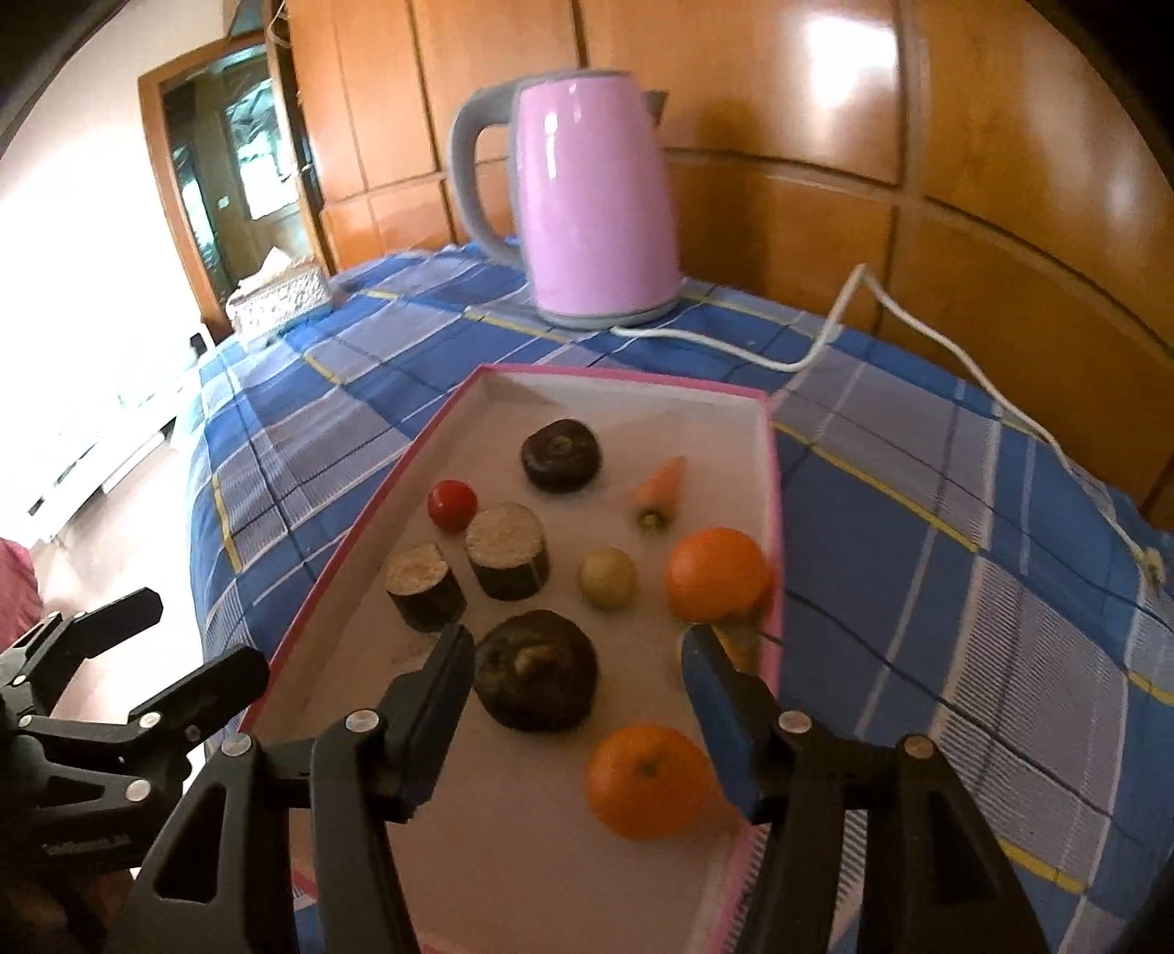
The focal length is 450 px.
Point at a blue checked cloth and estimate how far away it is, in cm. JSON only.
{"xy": [955, 597], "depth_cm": 17.3}
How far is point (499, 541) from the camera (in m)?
0.18
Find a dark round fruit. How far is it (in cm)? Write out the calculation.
Pixel: (560, 455)
Edge pixels: (527, 475), (596, 440)
Apparent span = √((596 - 527)² + (475 - 440)²) = 77 px
True span ≈ 4.0 cm
Depth = focal length · true span / apparent span = 450 · 4.0 / 77 = 23.4 cm
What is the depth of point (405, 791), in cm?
6.0
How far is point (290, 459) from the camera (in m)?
0.30
